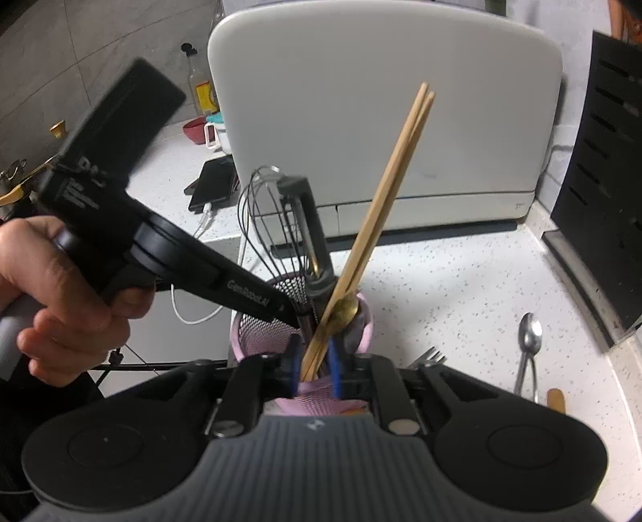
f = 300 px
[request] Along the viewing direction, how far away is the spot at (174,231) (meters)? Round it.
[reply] 0.11 m
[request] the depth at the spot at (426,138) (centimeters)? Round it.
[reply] 27 cm
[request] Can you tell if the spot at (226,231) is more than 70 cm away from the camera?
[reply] no
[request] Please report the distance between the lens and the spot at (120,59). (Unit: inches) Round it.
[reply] 24 in
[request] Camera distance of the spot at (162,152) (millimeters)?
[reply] 724 mm
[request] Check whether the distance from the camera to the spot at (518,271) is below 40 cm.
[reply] yes
